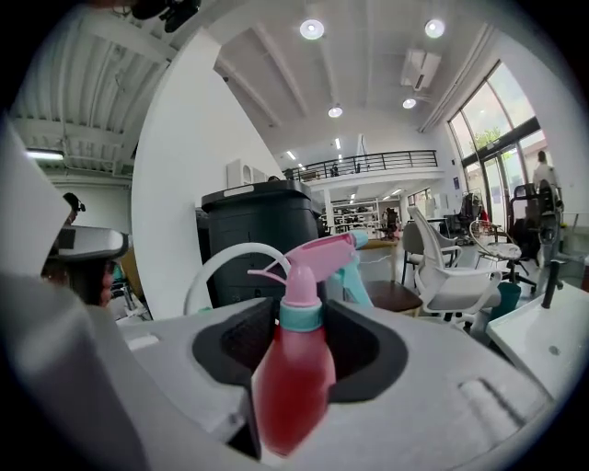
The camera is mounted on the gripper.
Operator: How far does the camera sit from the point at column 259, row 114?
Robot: The point at column 259, row 114 sits about 4.653 m away.
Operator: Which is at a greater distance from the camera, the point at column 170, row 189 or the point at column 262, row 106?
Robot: The point at column 262, row 106, by depth.
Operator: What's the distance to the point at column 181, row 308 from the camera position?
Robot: Looks like 0.429 m.
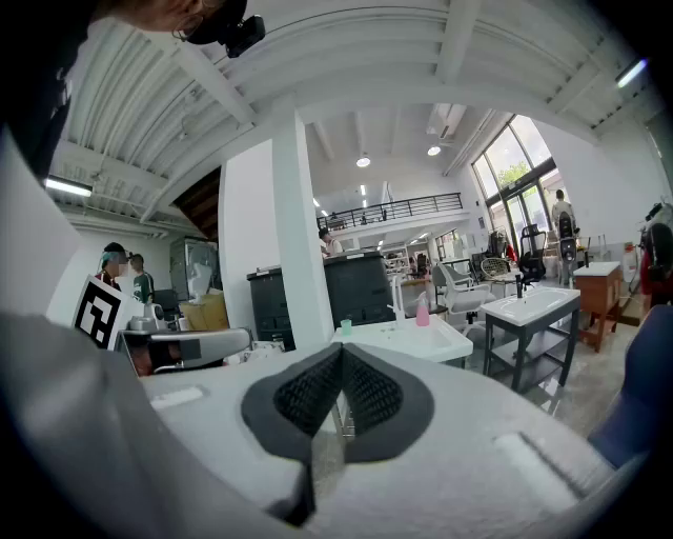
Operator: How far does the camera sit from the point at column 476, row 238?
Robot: The point at column 476, row 238 sits about 5.243 m away.
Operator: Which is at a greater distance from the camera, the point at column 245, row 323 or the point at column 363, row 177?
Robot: The point at column 363, row 177, by depth.
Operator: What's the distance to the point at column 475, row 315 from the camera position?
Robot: Looks like 1.283 m.
